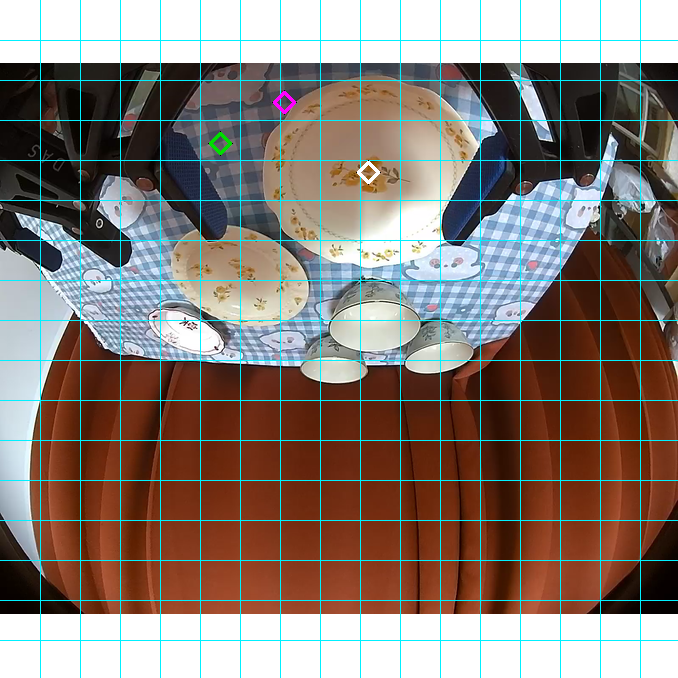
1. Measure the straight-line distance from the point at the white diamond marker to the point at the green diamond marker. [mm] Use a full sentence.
The 3D distance between the point at the white diamond marker and the point at the green diamond marker comes to 161 millimeters.
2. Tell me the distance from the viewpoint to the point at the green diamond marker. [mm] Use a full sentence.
The distance from the camera to the point at the green diamond marker is 210 millimeters.
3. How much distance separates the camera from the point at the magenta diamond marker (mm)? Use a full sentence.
The z-distance from the camera to the point at the magenta diamond marker is 180 millimeters.
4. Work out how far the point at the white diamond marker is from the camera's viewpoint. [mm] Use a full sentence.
The camera is separated from the point at the white diamond marker by 237 millimeters.
